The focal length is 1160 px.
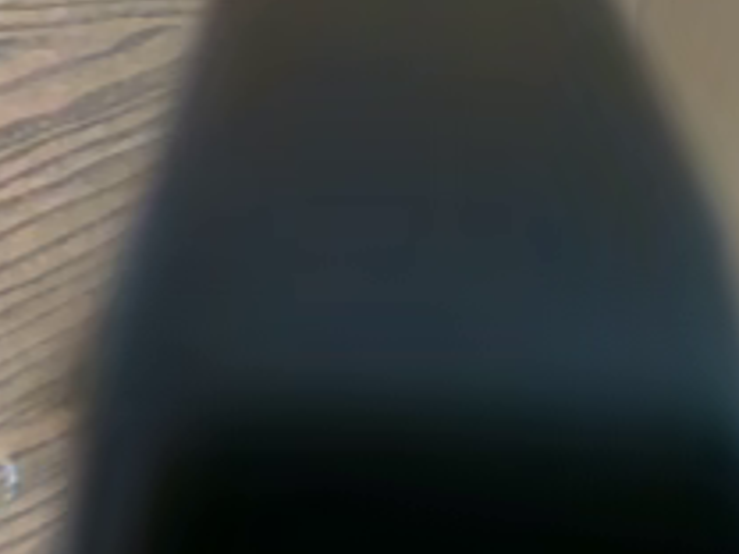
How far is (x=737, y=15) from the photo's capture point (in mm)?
922

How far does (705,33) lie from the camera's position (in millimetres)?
937

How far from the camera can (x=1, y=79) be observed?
0.300 meters

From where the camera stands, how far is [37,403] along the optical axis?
1.166 feet

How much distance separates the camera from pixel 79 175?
343 mm

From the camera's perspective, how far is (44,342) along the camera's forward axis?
351mm
